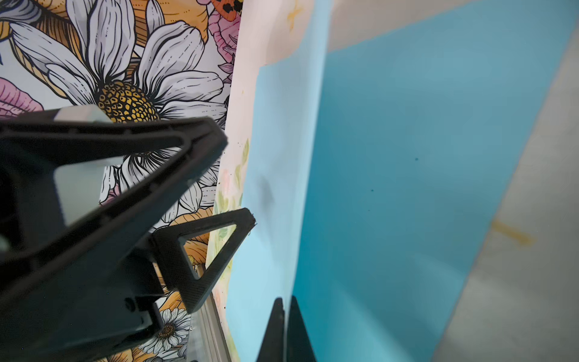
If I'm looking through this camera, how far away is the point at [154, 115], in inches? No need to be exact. Depth: 13in.
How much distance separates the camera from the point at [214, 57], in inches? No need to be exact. Maybe 13in.
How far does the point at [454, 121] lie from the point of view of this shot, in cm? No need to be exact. About 7cm from the camera.
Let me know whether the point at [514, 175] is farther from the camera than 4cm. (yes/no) yes
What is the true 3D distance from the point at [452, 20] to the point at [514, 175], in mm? Roughly 55mm in a straight line.
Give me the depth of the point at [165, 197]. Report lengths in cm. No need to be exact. The depth is 7cm.
